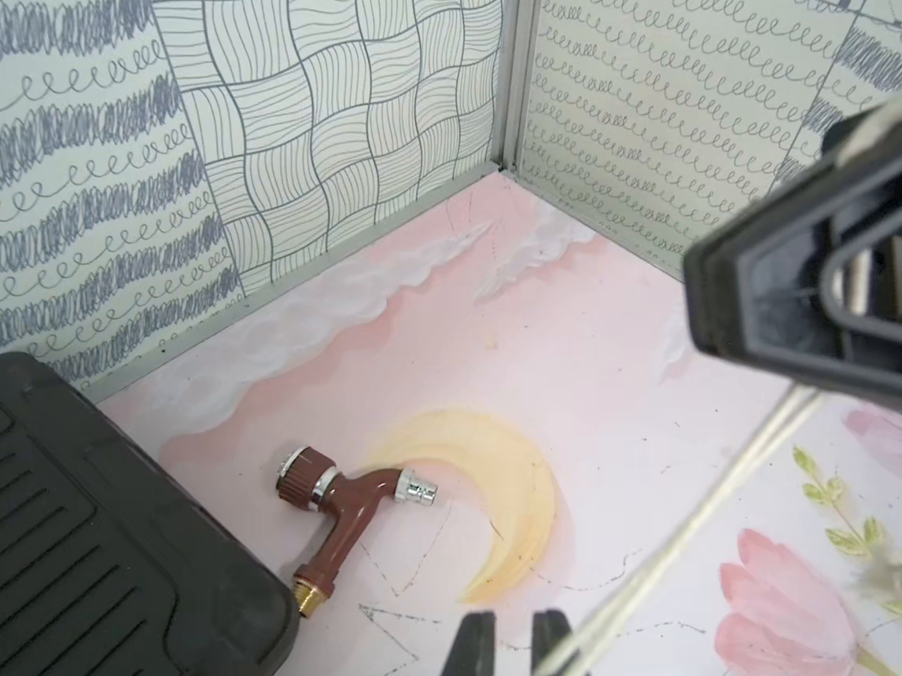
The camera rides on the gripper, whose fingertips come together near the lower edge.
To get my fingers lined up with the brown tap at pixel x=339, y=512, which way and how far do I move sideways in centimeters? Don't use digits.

Twelve centimetres left

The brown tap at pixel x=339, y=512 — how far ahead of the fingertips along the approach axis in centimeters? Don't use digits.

Twenty-two centimetres

